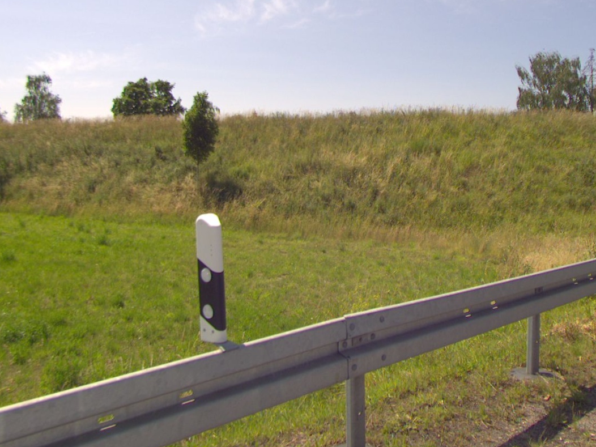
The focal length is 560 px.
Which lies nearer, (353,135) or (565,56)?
(353,135)

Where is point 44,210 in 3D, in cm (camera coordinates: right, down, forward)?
(-1475, -78, 3358)

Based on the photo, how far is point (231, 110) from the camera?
39.3 meters

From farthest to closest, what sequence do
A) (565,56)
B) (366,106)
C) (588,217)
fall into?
(565,56), (366,106), (588,217)

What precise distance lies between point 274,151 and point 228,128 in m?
5.27

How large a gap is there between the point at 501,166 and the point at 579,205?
4581 millimetres

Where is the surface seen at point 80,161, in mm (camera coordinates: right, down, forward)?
(-14437, -3985, 37919)

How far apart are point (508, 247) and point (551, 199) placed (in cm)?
660

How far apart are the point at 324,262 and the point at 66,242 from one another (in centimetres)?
1071

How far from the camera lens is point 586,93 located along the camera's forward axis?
243 feet

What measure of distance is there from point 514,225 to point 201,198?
16465mm

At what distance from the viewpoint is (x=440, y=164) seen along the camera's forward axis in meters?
30.7

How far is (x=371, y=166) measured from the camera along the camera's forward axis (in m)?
31.3

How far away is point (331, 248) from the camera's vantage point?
23.9m

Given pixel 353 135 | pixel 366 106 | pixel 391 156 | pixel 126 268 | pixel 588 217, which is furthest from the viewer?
pixel 366 106

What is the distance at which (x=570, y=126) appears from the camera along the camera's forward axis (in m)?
34.2

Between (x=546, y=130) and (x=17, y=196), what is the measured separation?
32767mm

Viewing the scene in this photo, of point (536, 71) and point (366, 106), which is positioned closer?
point (366, 106)

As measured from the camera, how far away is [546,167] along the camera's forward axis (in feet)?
100

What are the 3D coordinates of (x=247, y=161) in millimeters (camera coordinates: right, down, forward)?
(-3002, -3549, 33612)

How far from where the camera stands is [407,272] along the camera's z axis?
1855 centimetres

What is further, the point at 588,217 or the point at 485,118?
the point at 485,118

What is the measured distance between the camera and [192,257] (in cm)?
2064
